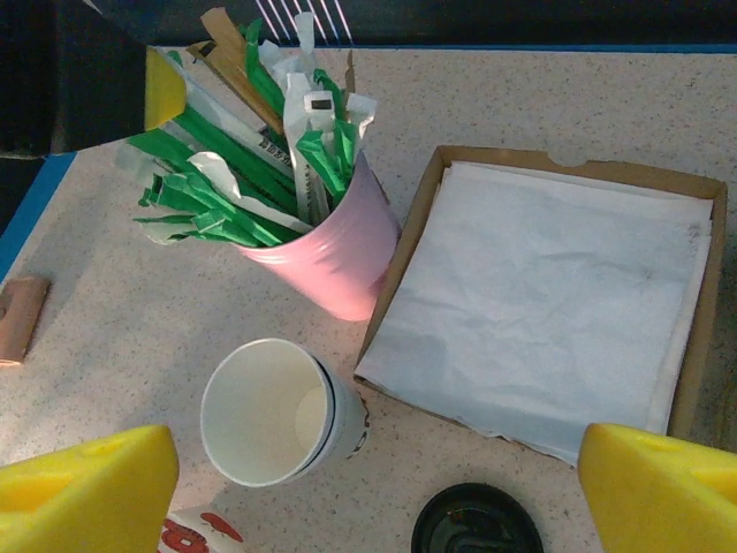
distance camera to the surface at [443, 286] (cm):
37.2
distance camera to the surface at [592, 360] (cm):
31.4
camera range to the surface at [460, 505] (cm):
31.2
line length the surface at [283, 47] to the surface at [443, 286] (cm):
41.9
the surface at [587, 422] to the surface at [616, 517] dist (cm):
24.8
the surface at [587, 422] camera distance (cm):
30.1
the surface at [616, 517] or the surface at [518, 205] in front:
surface at [616, 517]
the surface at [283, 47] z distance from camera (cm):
59.0
